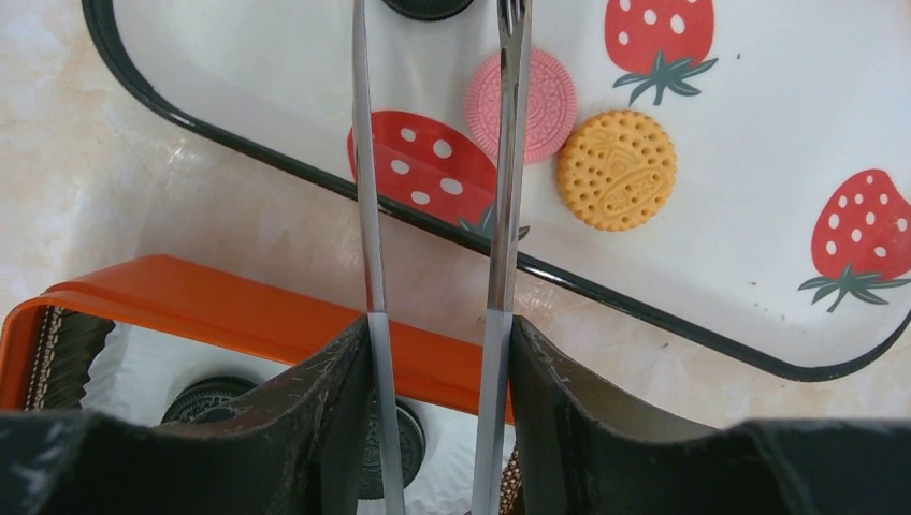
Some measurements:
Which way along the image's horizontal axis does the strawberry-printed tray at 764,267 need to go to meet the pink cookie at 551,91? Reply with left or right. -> Left
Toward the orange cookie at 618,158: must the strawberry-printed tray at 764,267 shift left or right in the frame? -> Left
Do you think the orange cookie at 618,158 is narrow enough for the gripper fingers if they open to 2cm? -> No
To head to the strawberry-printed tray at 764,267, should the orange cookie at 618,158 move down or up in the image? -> Down
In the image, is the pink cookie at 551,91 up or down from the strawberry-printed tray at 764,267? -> Up
